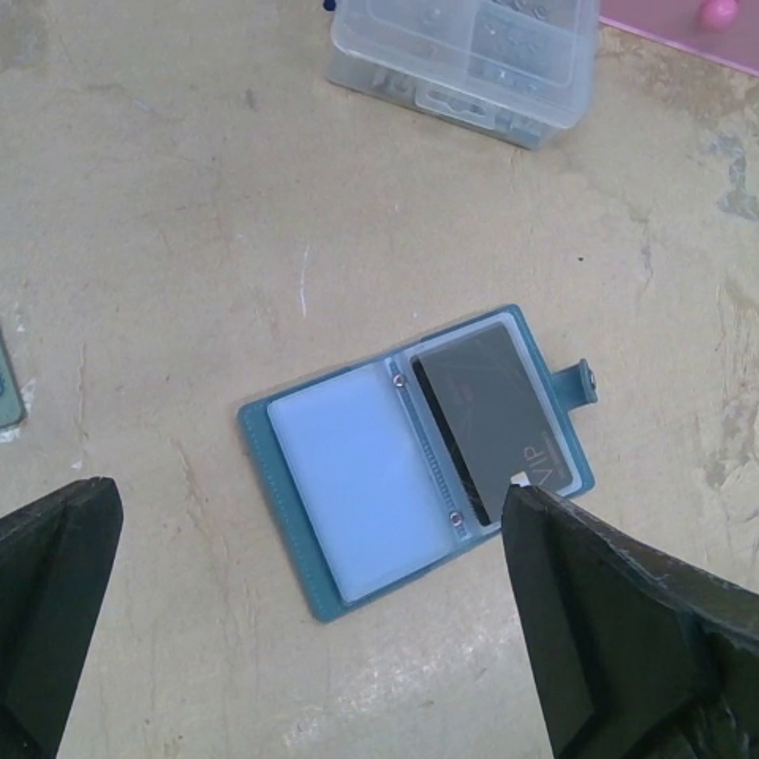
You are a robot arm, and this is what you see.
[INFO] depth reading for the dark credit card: 33.4 cm.
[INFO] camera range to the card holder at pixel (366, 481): 31.4 cm.
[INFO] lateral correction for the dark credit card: Right: 7.0 cm.
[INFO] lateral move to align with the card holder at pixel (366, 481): Right: 1.7 cm.
